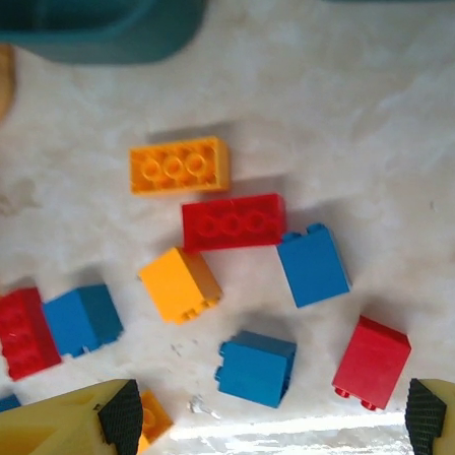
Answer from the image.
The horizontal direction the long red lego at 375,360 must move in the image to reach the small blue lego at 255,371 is left.
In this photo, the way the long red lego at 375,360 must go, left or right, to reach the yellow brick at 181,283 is left.
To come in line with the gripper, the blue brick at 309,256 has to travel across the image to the left.
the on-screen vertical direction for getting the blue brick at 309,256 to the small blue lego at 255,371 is down
